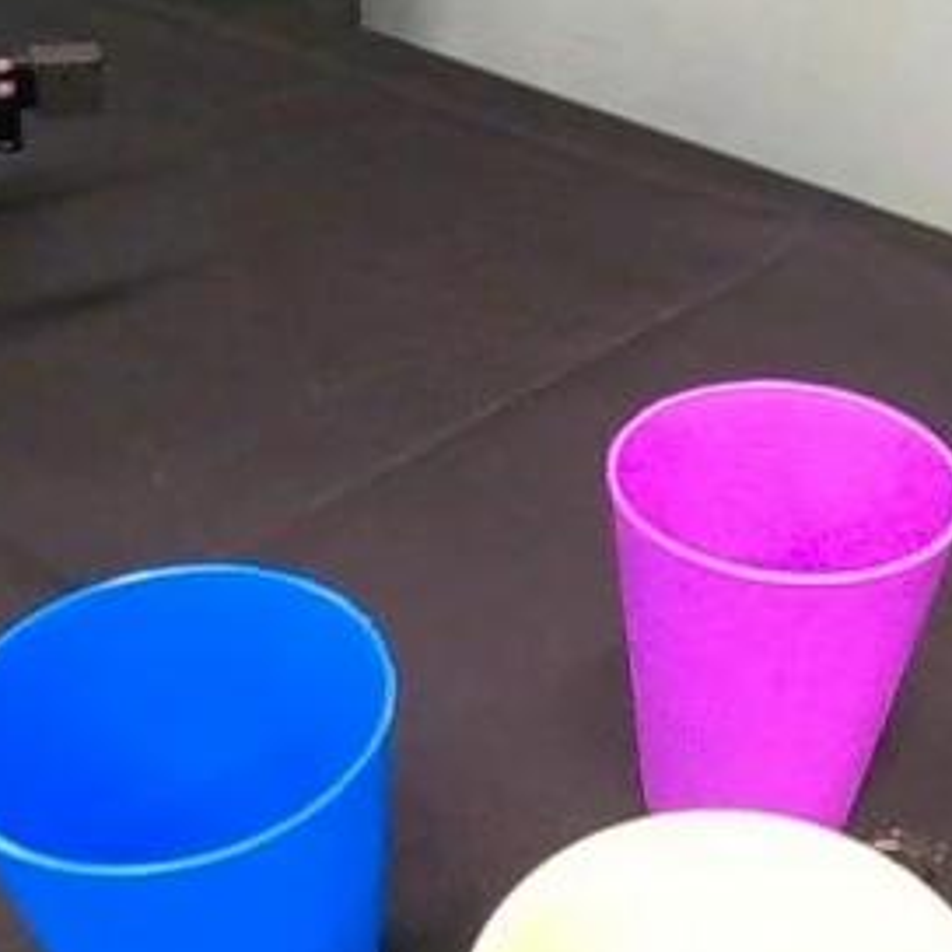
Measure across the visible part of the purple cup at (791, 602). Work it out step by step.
Actual size ≈ 5.5 cm
Endpoints: (622, 586), (929, 615)
Size in pixels = √((929 − 622)² + (615 − 586)²) = 308 px
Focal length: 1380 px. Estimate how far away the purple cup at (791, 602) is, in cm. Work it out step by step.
Distance from the camera = focal length × actual size / size in pixels = 1380 × 5.5 / 308 = 24.6 cm
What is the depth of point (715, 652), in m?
0.240
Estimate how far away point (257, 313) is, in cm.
45.6
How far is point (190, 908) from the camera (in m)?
0.178
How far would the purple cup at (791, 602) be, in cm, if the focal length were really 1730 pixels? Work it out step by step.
Distance from the camera = focal length × actual size / size in pixels = 1730 × 5.5 / 308 = 30.9 cm
